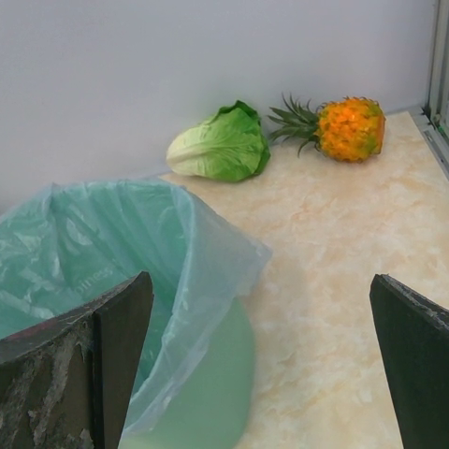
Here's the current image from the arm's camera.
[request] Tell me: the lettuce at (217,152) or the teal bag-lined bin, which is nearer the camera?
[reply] The teal bag-lined bin
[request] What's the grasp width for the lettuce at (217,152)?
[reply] Around 108 millimeters
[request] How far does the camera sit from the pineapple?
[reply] Around 616 millimeters
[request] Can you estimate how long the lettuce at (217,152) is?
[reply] Around 172 millimeters
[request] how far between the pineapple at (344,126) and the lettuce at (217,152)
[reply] Around 211 millimeters
